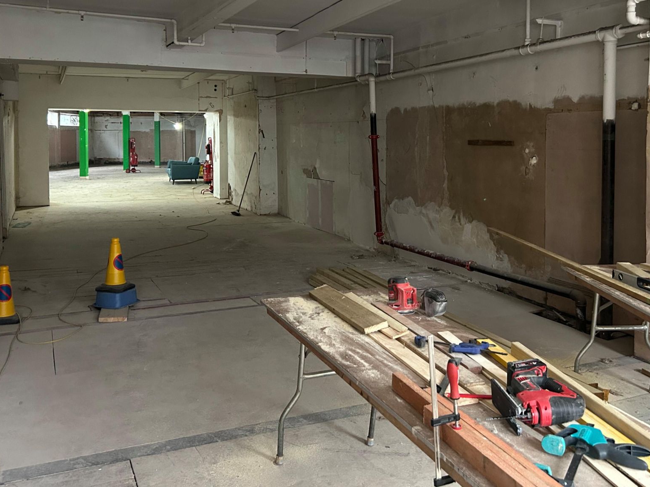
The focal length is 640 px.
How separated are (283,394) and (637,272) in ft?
6.69

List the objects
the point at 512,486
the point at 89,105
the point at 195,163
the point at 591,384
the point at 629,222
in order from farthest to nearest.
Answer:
the point at 195,163 > the point at 89,105 > the point at 629,222 > the point at 591,384 > the point at 512,486

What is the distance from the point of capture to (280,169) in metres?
11.2

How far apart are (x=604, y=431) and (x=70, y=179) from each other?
19502mm

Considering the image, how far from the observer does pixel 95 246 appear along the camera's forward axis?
8.17 metres

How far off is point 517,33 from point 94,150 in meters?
25.4

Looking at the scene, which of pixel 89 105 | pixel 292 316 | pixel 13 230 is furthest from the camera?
pixel 89 105

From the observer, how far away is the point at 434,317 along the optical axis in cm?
271

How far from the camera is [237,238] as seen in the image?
8.96 meters

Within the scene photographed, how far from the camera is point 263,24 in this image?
6.85 meters

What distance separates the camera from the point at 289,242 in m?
8.62

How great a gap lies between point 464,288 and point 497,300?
0.46 metres

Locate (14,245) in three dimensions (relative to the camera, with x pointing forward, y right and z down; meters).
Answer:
(8.27, -4.00, 0.02)

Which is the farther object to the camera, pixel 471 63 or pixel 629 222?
pixel 471 63

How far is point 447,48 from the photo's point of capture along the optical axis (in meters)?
6.41

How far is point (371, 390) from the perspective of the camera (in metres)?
1.94

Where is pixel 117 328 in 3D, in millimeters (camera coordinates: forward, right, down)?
(4841, -1570, 640)

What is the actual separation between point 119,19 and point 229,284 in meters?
2.93

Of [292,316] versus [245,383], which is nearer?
[292,316]

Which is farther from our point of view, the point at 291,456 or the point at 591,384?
the point at 591,384

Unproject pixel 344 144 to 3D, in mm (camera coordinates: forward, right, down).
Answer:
(8584, 264, -1332)

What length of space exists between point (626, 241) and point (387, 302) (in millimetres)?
2515

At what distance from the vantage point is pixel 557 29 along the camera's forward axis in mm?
5036
